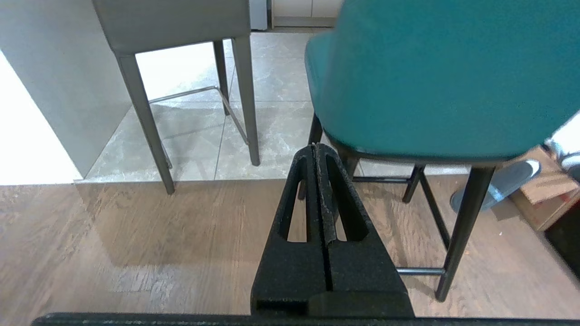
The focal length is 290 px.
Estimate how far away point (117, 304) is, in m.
0.80
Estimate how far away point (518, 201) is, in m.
1.08
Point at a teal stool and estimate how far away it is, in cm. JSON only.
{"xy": [444, 77], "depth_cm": 33.8}
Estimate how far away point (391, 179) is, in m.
1.02
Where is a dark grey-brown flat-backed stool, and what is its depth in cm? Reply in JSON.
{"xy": [147, 25], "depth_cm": 73.3}
